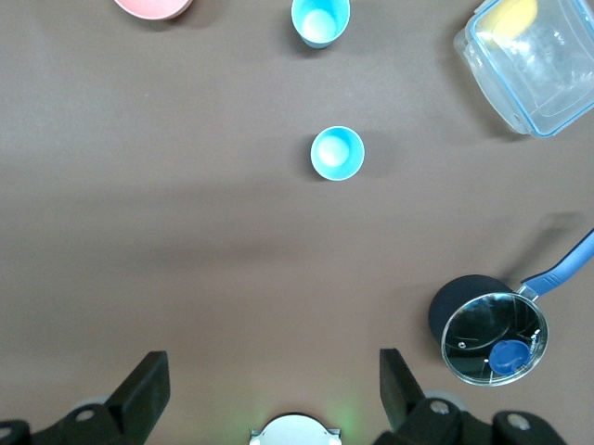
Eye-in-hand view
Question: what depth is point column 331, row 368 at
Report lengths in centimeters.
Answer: I'd estimate 70.3 cm.

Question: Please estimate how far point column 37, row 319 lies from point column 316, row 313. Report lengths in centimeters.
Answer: Approximately 54.2 cm.

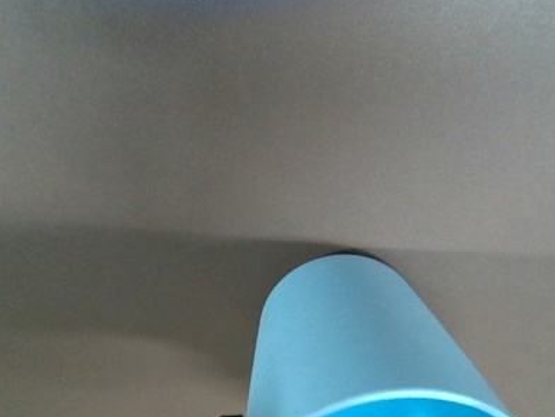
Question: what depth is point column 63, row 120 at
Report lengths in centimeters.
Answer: I'd estimate 18.0 cm.

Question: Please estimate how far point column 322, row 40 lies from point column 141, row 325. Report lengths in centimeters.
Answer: Approximately 12.5 cm.

